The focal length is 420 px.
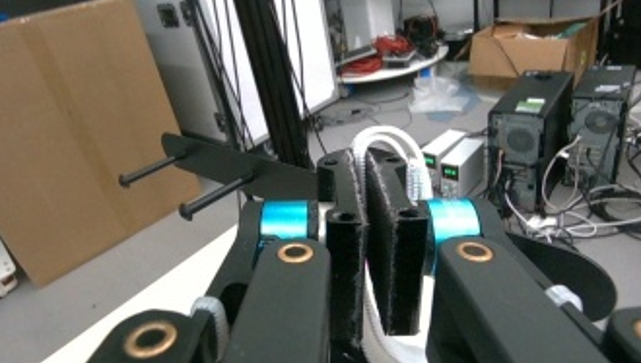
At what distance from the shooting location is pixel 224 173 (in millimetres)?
233

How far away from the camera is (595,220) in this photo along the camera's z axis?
1.333m

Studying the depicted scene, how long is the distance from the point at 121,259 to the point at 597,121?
69.85 inches

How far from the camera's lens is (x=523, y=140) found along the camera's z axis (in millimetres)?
1322

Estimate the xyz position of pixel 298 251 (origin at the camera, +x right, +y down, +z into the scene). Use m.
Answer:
(-0.004, 0.012, 0.074)

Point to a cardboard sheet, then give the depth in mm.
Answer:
[39, 121], 1440 mm

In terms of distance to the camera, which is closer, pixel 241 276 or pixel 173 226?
pixel 241 276

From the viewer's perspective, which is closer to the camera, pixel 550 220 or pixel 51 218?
pixel 550 220

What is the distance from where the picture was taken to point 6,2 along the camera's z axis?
150.2cm

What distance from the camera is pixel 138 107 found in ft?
5.446

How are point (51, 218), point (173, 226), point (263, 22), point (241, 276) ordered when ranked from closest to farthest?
point (241, 276)
point (263, 22)
point (51, 218)
point (173, 226)

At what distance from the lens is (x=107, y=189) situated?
1663 mm

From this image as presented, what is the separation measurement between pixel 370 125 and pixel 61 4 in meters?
1.504

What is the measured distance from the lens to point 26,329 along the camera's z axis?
1410 mm

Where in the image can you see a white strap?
[381,134]

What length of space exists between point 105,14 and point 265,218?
1714 mm

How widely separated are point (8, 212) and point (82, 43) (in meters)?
0.650

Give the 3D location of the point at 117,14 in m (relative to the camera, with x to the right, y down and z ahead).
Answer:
(-0.750, -0.618, 1.521)

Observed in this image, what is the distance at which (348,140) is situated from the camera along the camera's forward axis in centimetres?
217.3
